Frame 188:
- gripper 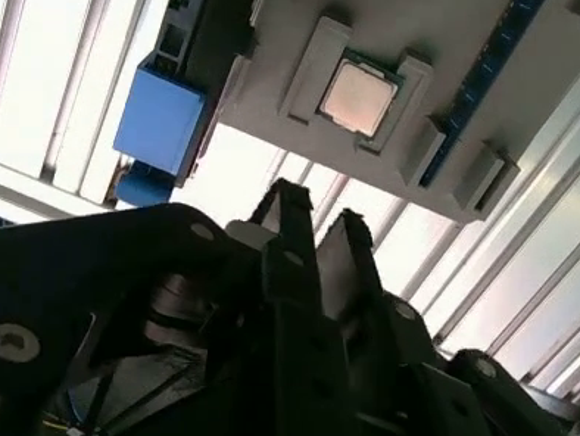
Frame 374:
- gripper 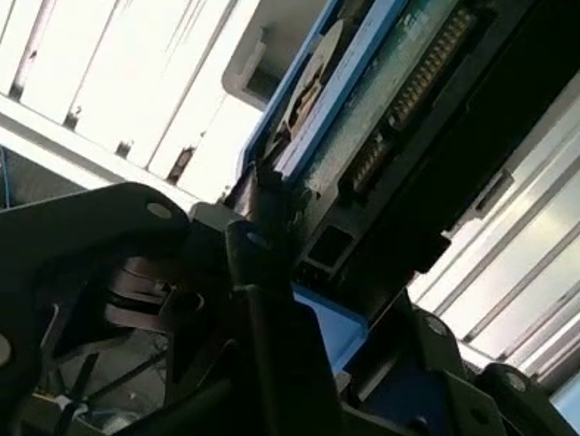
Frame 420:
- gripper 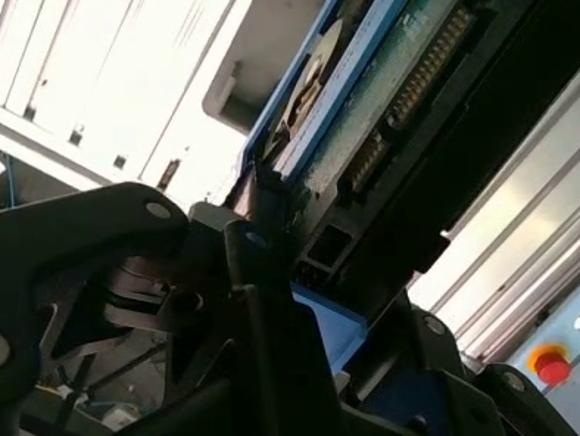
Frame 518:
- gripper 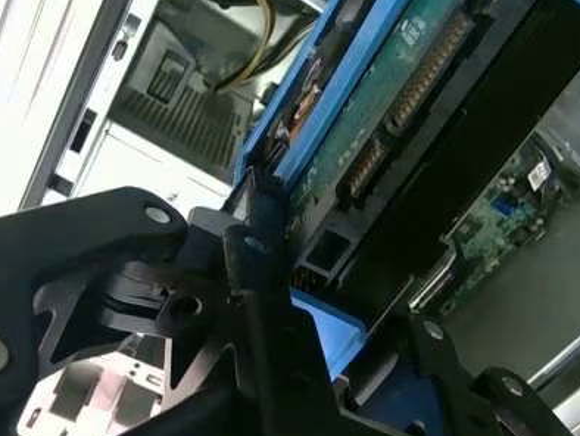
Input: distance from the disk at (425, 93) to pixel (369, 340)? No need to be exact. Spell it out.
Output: fifty-four millimetres
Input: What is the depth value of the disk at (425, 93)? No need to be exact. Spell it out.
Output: one hundred twelve millimetres
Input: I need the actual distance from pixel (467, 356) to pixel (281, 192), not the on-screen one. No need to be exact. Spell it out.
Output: three hundred eighty-six millimetres
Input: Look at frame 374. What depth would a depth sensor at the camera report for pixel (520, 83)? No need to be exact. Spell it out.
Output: one hundred three millimetres
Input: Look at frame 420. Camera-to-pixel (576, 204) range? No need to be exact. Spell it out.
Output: five hundred twelve millimetres
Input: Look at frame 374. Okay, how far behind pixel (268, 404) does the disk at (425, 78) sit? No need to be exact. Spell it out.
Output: thirty-four millimetres
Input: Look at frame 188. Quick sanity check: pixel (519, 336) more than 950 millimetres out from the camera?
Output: nope
